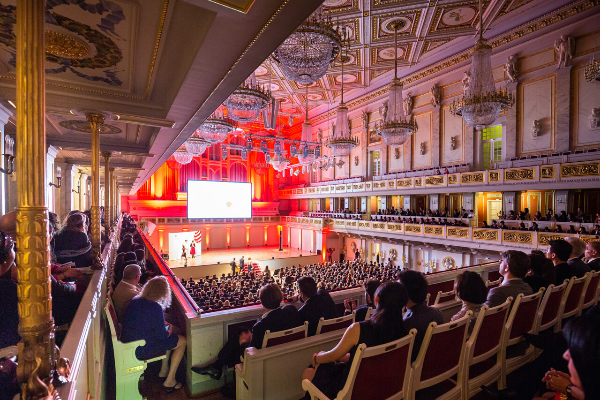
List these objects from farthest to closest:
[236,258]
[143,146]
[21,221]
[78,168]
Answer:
[236,258]
[78,168]
[143,146]
[21,221]

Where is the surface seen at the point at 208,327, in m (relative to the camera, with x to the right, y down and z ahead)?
(-0.92, 1.29, 2.89)

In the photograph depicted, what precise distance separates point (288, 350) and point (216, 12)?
8.46 ft

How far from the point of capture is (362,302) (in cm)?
410

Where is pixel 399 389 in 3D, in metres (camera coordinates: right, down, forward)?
(0.70, 1.33, 2.01)

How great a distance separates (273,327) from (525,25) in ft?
50.0

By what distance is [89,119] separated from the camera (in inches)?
151

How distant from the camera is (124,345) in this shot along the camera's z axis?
8.76 feet

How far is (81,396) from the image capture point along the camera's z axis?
5.47 ft

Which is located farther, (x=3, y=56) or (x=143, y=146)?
(x=143, y=146)

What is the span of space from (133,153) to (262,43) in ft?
18.9

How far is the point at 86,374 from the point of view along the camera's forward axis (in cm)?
189

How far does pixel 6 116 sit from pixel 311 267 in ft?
44.0

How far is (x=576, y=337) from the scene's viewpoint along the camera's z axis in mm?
1428

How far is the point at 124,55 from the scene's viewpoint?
2641 millimetres

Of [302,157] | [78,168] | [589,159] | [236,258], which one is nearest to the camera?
[589,159]

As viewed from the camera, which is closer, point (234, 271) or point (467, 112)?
point (467, 112)

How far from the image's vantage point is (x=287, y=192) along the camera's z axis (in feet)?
92.1

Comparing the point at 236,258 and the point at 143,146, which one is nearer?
the point at 143,146

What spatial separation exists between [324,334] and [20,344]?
2151 mm

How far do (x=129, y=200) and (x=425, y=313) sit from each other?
2588cm

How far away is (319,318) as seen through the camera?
2879mm

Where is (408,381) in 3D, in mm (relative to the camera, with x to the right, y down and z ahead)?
(772, 1287, 2037)
